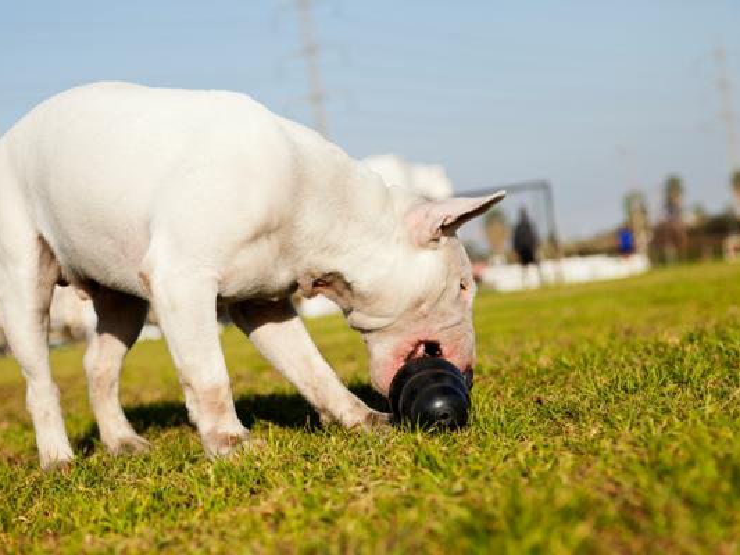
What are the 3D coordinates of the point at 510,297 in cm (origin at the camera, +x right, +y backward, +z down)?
(333, -2160, 48)

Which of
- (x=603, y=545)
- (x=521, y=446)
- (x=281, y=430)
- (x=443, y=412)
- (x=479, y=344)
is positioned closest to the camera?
(x=603, y=545)

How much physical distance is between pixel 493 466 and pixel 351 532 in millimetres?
635

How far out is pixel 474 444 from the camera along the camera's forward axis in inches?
125

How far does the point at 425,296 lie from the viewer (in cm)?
404

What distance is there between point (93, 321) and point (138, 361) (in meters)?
10.0

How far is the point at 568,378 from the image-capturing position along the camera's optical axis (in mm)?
4767

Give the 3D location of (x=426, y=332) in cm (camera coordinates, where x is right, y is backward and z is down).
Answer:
(26, -410, 25)

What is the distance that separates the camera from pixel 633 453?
8.66 feet

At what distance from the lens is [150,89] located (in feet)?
14.5

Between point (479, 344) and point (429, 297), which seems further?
point (479, 344)

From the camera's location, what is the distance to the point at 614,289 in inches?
722

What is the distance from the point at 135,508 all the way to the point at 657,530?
5.54 feet

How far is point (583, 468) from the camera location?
2.59 meters

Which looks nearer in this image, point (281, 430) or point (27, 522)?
point (27, 522)

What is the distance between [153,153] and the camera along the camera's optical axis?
12.9 ft

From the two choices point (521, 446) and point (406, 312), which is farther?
point (406, 312)

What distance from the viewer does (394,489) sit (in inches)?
104

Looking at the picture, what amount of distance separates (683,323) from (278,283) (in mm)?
5013

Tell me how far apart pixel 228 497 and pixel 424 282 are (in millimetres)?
1469

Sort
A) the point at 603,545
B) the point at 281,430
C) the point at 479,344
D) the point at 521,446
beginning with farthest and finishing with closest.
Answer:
the point at 479,344 > the point at 281,430 > the point at 521,446 > the point at 603,545

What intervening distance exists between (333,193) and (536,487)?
198cm

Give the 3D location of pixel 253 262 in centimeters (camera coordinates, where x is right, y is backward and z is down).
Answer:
(-49, -382, -6)
